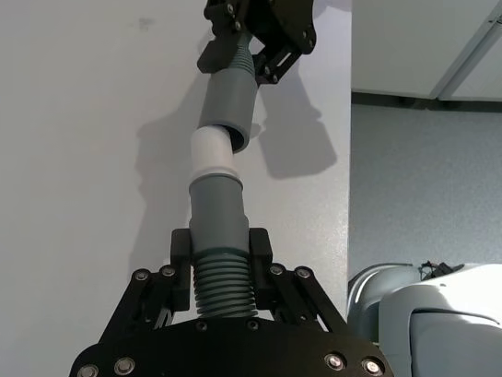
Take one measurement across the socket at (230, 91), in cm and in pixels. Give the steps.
Physical size ≈ 2.9 cm
Edges: (207, 86), (255, 98)
Size in the image = √((255 - 207)² + (98 - 86)²) = 49 px
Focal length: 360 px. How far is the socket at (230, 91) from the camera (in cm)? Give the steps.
Distance = focal length × physical size / size in the image = 360 × 2.9 / 49 = 21.3 cm
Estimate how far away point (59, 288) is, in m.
0.232
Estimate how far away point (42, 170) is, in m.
0.275
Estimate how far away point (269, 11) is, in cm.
21.6
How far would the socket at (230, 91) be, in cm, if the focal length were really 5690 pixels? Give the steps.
Distance = focal length × physical size / size in the image = 5690 × 2.9 / 49 = 336.8 cm
